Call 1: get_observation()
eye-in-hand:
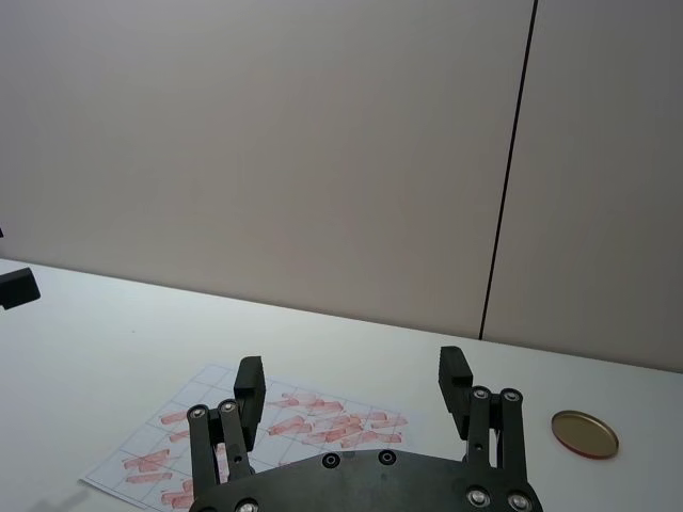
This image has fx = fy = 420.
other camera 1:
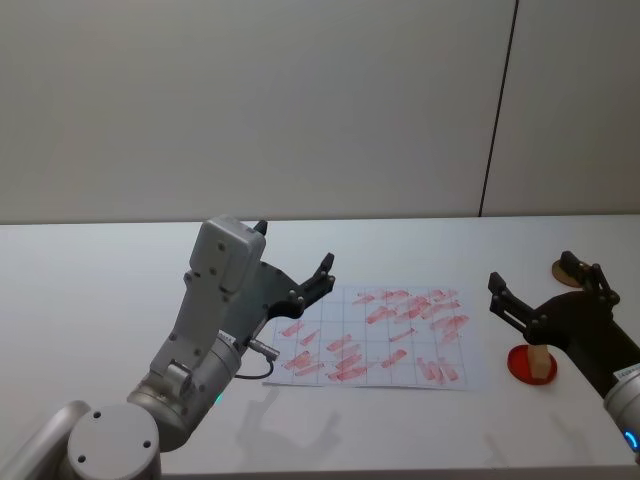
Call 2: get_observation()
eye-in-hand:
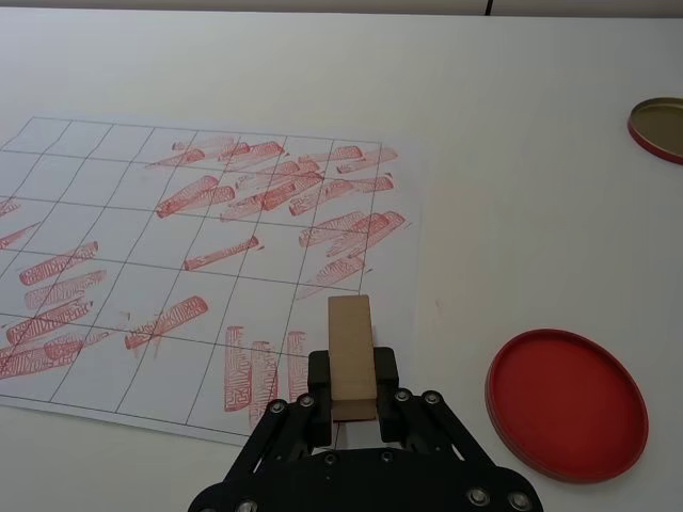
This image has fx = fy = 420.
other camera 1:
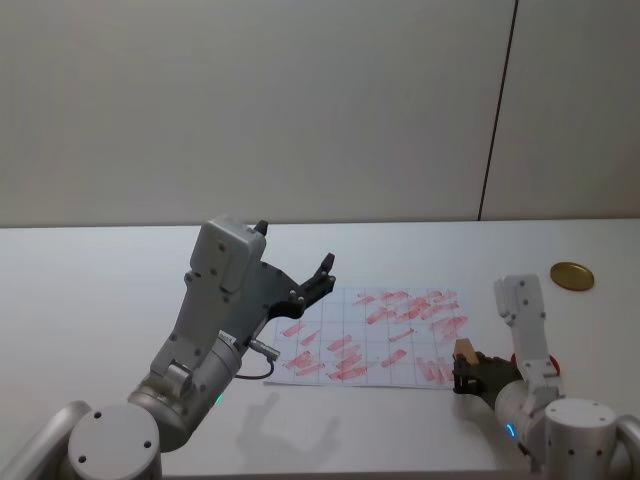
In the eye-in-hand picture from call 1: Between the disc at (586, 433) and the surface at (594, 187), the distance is 30.5 cm.
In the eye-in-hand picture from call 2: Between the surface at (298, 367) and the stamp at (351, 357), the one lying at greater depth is the surface at (298, 367).
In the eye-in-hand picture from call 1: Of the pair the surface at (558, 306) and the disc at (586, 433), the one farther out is the surface at (558, 306).
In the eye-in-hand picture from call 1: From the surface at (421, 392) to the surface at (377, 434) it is 9.2 cm.
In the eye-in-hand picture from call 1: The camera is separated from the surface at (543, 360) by 59.9 cm.
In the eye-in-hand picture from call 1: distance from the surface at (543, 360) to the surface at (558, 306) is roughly 8.0 cm
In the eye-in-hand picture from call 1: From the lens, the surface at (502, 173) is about 56.9 cm away.
